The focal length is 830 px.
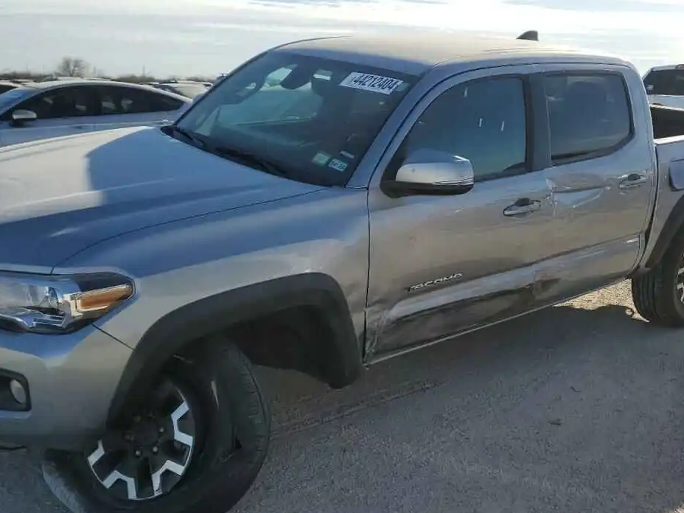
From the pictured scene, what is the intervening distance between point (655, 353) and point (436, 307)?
2126mm

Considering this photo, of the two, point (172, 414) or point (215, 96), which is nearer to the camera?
point (172, 414)

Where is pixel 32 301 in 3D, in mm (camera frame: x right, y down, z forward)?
(-1061, 153, 2830)

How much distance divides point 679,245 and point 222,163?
3222mm

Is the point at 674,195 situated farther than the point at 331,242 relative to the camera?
Yes

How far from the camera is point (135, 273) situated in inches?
114

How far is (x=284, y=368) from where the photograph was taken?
3.69m

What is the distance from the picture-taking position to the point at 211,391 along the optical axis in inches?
125

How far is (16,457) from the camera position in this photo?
3694 mm

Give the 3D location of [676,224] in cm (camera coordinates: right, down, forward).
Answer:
(212, -20, 525)

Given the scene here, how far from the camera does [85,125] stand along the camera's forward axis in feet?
31.7

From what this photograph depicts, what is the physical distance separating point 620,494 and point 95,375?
91.9 inches

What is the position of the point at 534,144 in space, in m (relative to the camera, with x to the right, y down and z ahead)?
(1.00, -0.59, 4.32)

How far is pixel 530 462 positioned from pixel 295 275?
1.53 meters

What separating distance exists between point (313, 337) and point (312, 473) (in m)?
0.65

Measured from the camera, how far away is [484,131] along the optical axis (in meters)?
4.14

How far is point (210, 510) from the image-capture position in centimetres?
318

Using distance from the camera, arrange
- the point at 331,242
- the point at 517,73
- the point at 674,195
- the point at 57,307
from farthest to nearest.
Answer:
1. the point at 674,195
2. the point at 517,73
3. the point at 331,242
4. the point at 57,307

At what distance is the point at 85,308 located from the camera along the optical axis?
2.83m

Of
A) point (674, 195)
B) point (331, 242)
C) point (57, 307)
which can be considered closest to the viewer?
point (57, 307)

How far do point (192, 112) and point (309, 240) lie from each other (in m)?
1.70

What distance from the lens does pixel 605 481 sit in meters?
3.77

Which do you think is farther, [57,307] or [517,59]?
[517,59]
